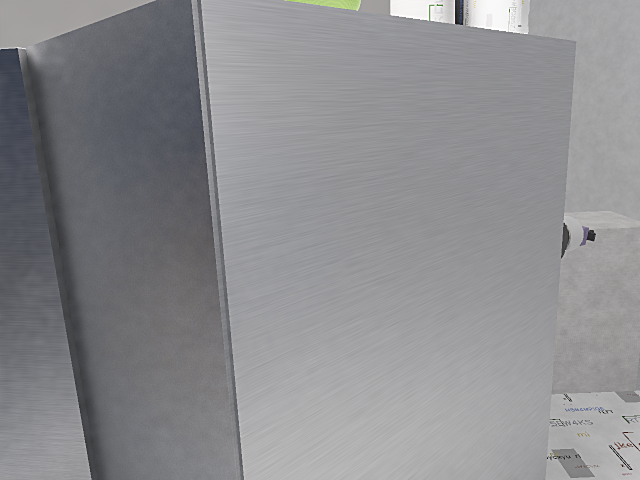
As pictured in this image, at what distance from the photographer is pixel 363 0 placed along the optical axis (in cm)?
398.5

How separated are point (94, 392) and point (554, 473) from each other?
77.1 centimetres

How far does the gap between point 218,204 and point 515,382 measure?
18.20 inches

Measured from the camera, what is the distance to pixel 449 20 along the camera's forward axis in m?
0.515

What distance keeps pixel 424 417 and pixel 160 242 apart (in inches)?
11.31

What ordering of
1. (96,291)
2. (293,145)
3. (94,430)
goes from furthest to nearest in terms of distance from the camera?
(94,430) → (96,291) → (293,145)

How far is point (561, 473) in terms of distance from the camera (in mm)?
897

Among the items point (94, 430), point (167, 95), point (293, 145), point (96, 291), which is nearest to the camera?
point (167, 95)

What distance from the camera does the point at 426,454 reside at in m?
0.489

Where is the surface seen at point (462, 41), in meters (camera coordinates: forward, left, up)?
(0.433, -0.117, 0.163)

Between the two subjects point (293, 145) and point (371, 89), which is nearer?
point (293, 145)

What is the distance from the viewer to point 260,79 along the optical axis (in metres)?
0.298

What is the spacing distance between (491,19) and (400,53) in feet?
0.715

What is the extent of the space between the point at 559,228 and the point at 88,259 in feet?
1.705

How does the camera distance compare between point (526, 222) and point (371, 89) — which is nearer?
point (371, 89)

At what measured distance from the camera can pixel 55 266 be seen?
489 mm

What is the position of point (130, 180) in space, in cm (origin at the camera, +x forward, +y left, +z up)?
(35.7, 12.8, 4.0)

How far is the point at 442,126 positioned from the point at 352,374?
8.29 inches

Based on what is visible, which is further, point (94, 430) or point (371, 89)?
point (94, 430)

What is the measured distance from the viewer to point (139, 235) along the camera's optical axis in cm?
36.4

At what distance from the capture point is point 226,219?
0.295 metres

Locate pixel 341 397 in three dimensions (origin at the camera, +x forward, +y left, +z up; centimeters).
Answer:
(39.0, -1.6, -11.6)

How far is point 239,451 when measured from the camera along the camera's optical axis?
1.083 ft
